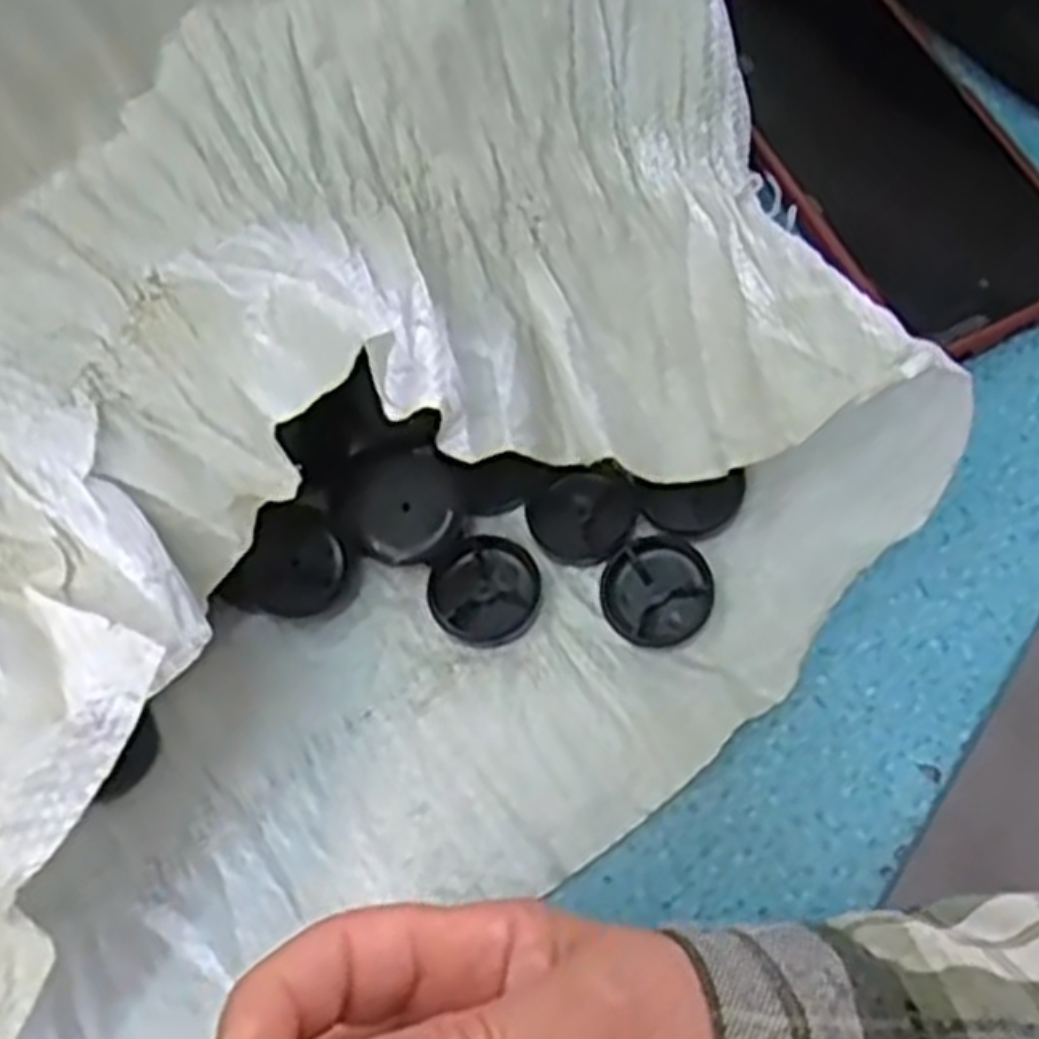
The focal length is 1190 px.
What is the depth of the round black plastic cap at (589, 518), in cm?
35.7
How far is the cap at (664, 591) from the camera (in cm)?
34.8
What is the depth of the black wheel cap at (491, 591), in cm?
34.8
